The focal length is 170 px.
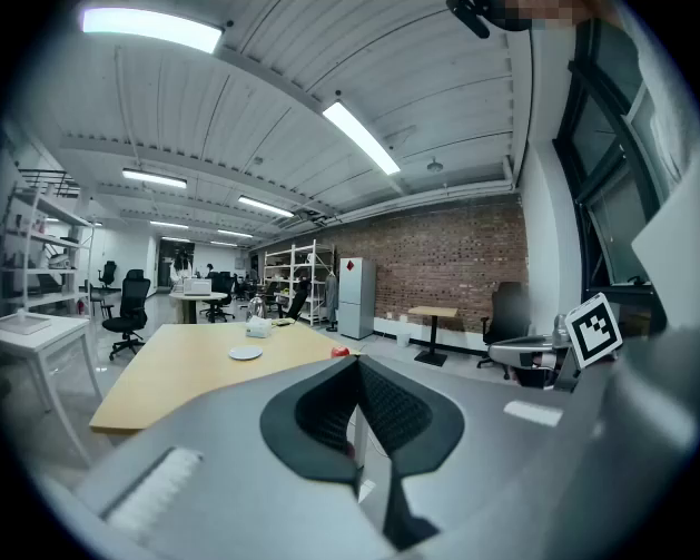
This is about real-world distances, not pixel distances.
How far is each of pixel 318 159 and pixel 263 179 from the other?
120.0 centimetres

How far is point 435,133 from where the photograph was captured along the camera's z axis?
56.64 inches

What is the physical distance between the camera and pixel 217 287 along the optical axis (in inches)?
138.90

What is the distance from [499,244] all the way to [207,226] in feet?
24.188

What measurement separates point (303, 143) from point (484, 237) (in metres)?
2.953

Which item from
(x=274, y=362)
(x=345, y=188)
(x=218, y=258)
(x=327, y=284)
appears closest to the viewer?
(x=274, y=362)

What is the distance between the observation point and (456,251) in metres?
2.405

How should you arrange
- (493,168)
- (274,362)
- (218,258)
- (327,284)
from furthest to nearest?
(218,258)
(327,284)
(493,168)
(274,362)

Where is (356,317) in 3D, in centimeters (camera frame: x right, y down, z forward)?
(11.8, 68.0, 296.2)

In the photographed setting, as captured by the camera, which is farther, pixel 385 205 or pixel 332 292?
pixel 332 292

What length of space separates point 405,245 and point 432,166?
1.556m

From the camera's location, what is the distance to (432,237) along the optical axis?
8.732 ft

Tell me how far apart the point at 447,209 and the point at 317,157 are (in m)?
2.262

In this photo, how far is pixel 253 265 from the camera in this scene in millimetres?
5172

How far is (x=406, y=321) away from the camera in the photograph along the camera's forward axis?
115.49 inches

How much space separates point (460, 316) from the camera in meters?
2.354

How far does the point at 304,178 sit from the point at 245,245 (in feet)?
12.869

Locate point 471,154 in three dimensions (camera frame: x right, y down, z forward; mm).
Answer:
(1633, -1703, 1627)

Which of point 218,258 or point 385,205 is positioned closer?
point 385,205

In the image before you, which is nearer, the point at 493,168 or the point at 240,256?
the point at 493,168

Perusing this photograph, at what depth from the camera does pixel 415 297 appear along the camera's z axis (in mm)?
2845

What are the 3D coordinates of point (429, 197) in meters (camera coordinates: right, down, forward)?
(1.235, -1.295, 2.320)

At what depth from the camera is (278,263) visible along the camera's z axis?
5.276m
